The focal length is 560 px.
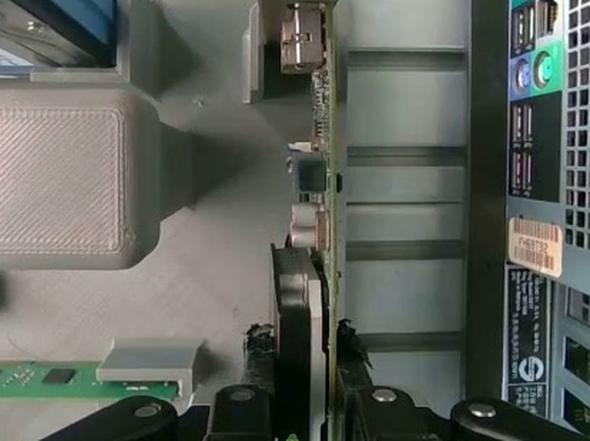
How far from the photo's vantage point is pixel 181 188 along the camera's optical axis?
205mm

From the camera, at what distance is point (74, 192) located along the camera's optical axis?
8.6 centimetres

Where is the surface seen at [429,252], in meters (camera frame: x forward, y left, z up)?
(0.241, -0.057, -0.013)

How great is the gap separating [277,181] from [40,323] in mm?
113

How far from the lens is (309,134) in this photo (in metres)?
0.228

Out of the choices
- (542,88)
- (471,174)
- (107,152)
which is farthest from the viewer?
(471,174)

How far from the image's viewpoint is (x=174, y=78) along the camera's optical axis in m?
0.222

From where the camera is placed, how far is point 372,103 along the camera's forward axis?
233 millimetres

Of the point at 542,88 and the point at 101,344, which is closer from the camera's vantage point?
the point at 542,88

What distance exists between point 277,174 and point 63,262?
146mm

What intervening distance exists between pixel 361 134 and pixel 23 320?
0.521ft

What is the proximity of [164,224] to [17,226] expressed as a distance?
0.142m

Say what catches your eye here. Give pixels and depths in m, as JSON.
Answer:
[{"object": "gpu", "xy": [299, 335], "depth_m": 0.139}]

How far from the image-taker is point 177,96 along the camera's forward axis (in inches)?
8.77

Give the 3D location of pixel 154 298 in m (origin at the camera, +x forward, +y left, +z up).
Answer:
(0.231, 0.058, -0.032)

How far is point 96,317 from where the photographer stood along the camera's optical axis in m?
0.230

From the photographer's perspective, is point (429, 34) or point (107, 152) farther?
point (429, 34)

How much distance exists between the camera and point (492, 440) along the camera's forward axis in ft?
0.323
